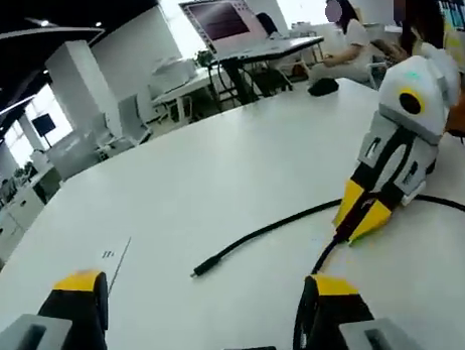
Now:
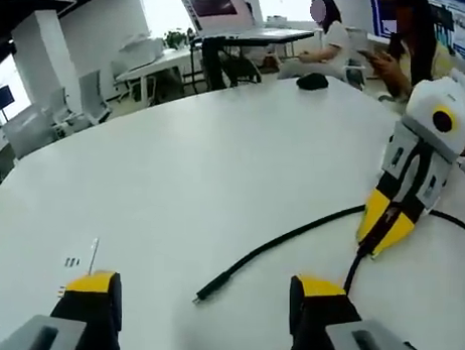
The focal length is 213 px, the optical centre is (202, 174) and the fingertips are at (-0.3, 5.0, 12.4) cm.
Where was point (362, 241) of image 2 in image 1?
[338, 228]
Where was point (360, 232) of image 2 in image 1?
[337, 220]
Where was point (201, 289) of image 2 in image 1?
[198, 267]
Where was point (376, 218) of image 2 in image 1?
[350, 207]
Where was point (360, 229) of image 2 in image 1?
[337, 217]
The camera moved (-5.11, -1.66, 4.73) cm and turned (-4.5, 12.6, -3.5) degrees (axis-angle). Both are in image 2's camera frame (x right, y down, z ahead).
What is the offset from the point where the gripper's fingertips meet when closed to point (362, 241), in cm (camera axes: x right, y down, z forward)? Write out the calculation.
Match in image 1: (338, 228)
Lens distortion: too large to triangulate
Depth by eye ≈ 14.6 cm
Right of the camera ≈ 14.6 cm
Down from the camera ≈ 6.1 cm
From the fingertips = (right, down, depth) - fingertips = (14.6, 6.1, 14.6) - (-0.3, 5.0, 12.4) = (14.9, 1.1, 2.2) cm
Between the fingers? no
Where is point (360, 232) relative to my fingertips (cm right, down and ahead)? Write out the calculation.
Match in image 1: (337, 220)
Lens distortion: too large to triangulate
Depth by eye ≈ 15.1 cm
Right of the camera ≈ 14.6 cm
Down from the camera ≈ 5.3 cm
From the fingertips = (right, down, depth) - fingertips = (14.6, 5.3, 15.1) - (-0.3, 5.0, 12.4) = (14.9, 0.3, 2.7) cm
Between the fingers? no
